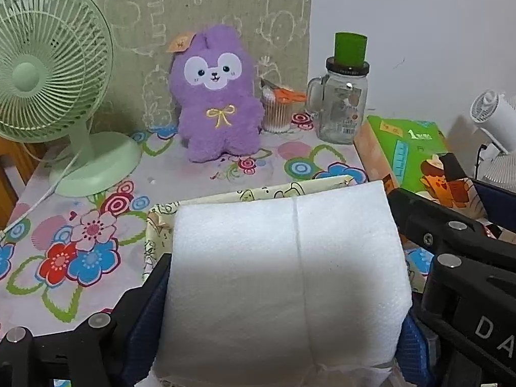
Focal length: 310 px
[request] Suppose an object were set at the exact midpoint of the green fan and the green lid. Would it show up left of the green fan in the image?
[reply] no
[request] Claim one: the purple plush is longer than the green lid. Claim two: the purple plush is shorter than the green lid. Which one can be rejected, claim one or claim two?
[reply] claim two
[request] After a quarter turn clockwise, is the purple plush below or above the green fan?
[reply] below
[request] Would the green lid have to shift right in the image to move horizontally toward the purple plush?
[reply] no
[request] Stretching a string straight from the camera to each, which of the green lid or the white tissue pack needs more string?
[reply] the green lid
